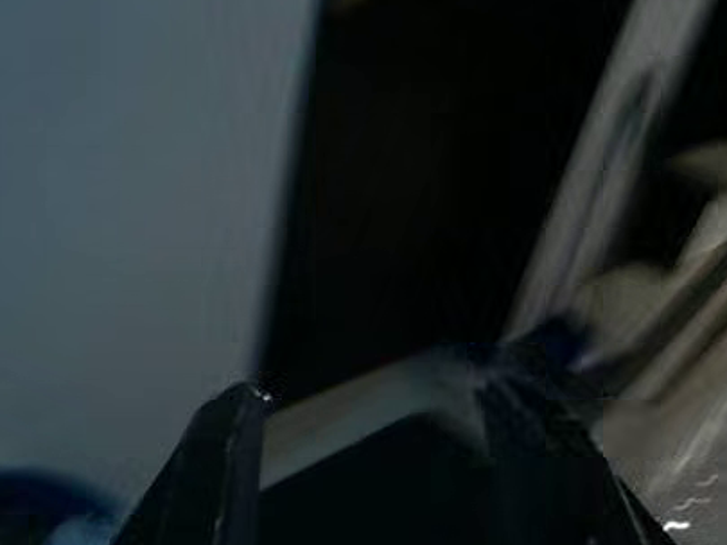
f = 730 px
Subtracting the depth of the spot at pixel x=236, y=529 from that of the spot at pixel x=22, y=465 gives 84.3 centimeters.
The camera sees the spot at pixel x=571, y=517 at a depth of 7.9 centimeters.
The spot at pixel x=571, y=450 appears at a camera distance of 8.7 centimeters.
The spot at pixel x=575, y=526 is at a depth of 7.8 centimeters.
